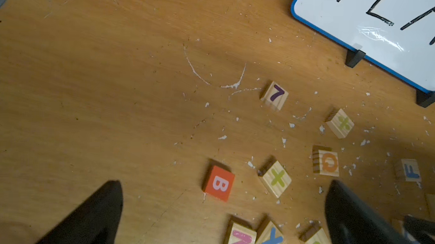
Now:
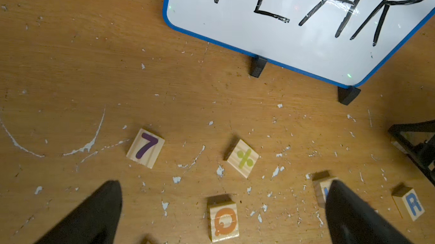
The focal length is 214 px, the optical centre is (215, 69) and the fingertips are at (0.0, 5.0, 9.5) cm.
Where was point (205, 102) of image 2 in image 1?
[311, 76]
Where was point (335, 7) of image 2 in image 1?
out of view
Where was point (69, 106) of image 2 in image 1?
[224, 55]
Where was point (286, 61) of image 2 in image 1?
[379, 58]
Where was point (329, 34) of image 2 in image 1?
[425, 40]
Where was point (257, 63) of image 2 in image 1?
[356, 55]
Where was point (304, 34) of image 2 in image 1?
[402, 37]
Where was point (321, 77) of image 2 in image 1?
[405, 78]
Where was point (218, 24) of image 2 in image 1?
[333, 18]
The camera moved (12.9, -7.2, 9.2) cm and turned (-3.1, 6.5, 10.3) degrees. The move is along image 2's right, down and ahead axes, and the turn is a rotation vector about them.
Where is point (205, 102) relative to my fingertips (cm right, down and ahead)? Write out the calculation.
Match in image 1: (311, 76)
Lens distortion: small
With the camera's turn undone = (311, 76) rotated by (3.1, -6.5, -10.3) degrees = (282, 50)
Parallax in x = 282 - 205 = 77 px
Pixels from centre = 282 - 215 = 67 px
Depth = (focal length × move right - pixels from centre × move ahead) / parallax = (214 × 12.9 - 67 × 9.2) / 77 = (2760.6 - 616.4) / 77 = 2144.2 / 77 = 27.8 cm
Right of the camera ≈ -1.3 cm
Down from the camera ≈ 4.0 cm
From the fingertips = (right, down, depth) - fingertips = (-1.3, 4.0, 27.8) - (0.0, 5.0, 9.5) = (-1.3, -1.0, 18.3) cm
Would the fingertips close on that exact spot? no
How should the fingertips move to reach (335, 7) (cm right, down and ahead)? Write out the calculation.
Match in image 1: out of view, so can't triangulate
Depth by eye ≈ 24.6 cm
Right of the camera ≈ 13.9 cm
Down from the camera ≈ -6.7 cm
From the fingertips = (right, down, depth) - fingertips = (13.9, -6.7, 24.6) - (0.0, 5.0, 9.5) = (13.9, -11.7, 15.1) cm
Would the fingertips close on that exact spot? no
